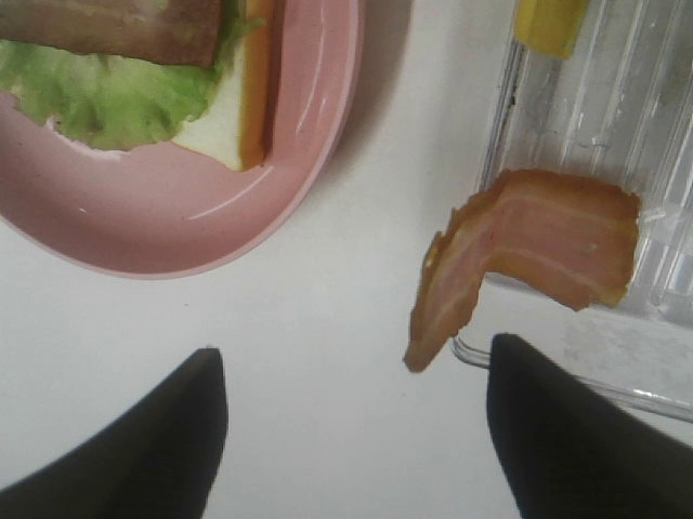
Operator: In this picture, how far from the camera is the bacon strip at <541, 254>, in inches? Tell me briefly.
Robot: The bacon strip at <541, 254> appears at a camera distance of 7.3 inches.
Operator: Find the distance between the yellow cheese square at <550, 22> and the camera. I need it in inches. Tell me briefly.
Robot: Measured from the camera, the yellow cheese square at <550, 22> is 6.3 inches away.
Operator: how far away is pixel <476, 80> from the camera in this shot
I need it in inches. Tell me briefly.
Robot: Relative to the camera, pixel <476, 80> sits at a depth of 8.0 inches.
Operator: Pixel <484, 154> or pixel <462, 462>: which one is farther away from the camera? Tell me briefly.
Robot: In this photo, of pixel <484, 154> and pixel <462, 462>, the more distant one is pixel <462, 462>.
Operator: From where this photo was taken, how far away is pixel <23, 118>, in inches? Tell me briefly.
Robot: From where the picture was taken, pixel <23, 118> is about 10.0 inches away.
